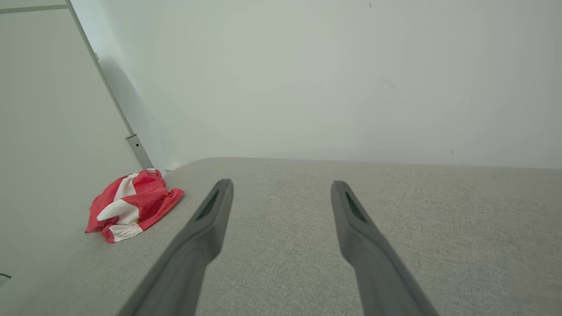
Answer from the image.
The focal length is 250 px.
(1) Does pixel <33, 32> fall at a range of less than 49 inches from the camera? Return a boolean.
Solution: true
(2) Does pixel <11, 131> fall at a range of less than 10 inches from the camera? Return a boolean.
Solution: false
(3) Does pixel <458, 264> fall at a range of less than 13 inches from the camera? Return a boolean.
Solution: true
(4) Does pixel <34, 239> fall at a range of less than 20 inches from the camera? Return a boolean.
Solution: false
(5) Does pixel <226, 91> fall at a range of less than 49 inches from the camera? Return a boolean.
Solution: true
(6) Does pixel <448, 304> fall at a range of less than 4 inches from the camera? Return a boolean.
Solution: false
